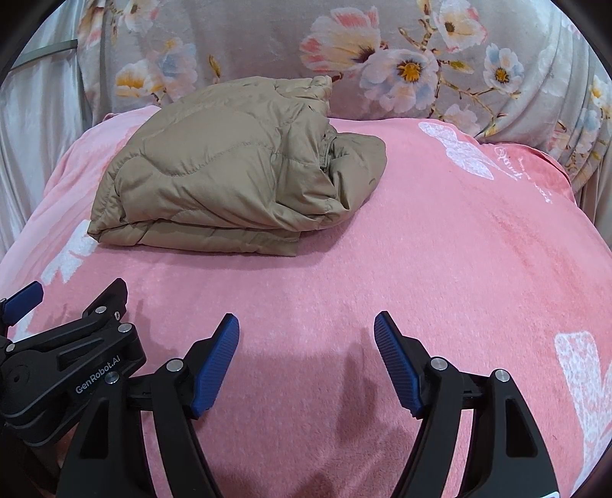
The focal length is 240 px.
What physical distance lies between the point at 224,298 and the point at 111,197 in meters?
0.148

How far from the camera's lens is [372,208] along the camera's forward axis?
23.5cm

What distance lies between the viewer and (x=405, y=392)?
70 mm

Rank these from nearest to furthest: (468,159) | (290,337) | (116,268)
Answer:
(290,337) → (116,268) → (468,159)

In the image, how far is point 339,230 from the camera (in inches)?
8.18

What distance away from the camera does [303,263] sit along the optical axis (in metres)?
0.179

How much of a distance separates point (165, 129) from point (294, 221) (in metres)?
0.151

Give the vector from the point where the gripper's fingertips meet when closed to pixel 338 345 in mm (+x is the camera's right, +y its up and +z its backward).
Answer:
(17, -16, -2)

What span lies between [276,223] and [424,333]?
0.120 m

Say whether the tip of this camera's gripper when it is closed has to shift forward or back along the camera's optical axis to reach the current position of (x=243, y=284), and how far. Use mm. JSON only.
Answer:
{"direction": "forward", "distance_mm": 35}

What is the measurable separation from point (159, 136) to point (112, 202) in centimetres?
7.5

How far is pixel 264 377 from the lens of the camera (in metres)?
0.117

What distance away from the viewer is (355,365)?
12.2cm

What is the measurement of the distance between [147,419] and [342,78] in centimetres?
63.7

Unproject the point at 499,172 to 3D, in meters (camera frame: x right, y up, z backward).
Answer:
(0.407, 0.176, -0.354)

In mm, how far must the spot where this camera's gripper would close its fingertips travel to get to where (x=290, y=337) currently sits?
18

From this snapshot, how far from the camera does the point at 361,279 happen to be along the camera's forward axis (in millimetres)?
168

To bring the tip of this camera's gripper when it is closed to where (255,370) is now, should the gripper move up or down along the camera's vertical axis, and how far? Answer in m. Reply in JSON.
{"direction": "down", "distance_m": 0.027}

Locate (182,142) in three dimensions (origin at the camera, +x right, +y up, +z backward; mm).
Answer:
(-95, 86, -147)

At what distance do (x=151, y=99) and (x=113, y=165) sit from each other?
0.556 meters

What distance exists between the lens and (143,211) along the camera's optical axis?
0.150 m

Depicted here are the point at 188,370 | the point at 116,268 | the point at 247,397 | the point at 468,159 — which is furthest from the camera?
the point at 468,159

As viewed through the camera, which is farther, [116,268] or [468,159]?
[468,159]

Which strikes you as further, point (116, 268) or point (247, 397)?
point (116, 268)

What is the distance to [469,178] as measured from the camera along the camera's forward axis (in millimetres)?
313

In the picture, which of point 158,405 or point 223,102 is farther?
point 223,102

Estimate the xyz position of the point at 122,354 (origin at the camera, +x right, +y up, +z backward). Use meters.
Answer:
(-0.080, -0.042, -0.072)
